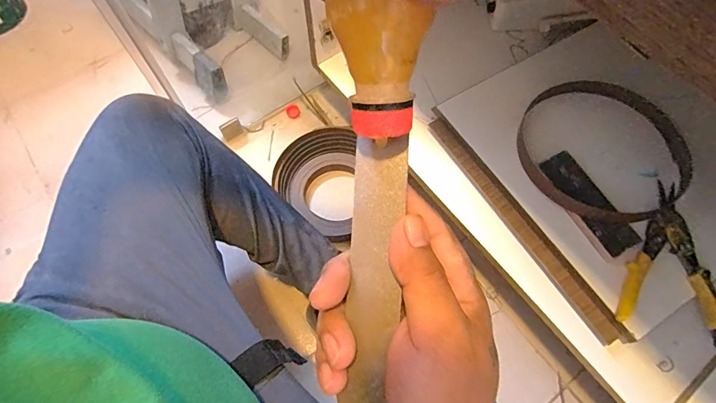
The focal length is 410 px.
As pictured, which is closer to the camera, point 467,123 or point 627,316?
point 627,316

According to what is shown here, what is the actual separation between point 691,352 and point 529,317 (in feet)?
0.78

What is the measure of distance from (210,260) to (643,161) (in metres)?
0.67

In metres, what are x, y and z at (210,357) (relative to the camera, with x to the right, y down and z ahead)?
(-0.130, 0.138, 0.364)

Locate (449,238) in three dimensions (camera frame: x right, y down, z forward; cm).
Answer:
(4.7, 1.9, 21.3)

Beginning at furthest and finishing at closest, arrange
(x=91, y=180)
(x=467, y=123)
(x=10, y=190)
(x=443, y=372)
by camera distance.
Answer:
(x=10, y=190)
(x=467, y=123)
(x=91, y=180)
(x=443, y=372)

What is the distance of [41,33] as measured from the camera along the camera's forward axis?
109.7cm

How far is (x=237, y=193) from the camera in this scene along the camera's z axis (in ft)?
1.92

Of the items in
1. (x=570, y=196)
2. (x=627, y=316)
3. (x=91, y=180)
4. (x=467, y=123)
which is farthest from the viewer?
(x=467, y=123)

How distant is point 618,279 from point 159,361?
58.1 cm

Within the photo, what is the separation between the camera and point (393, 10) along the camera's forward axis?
17.2 cm

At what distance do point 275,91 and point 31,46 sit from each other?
67.6 cm

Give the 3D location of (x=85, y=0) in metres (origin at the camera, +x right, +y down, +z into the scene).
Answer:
(-0.749, -0.551, 1.133)

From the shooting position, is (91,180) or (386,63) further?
(91,180)

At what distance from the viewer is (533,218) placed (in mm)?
642

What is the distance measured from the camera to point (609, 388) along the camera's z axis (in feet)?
1.98

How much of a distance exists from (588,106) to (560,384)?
1.602 ft

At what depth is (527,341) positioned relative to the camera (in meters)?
0.75

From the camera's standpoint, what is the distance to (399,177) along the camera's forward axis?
0.22 m

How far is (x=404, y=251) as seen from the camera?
0.20 meters

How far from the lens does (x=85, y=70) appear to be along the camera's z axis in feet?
3.45

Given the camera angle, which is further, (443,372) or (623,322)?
(623,322)

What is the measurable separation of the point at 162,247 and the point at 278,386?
196mm
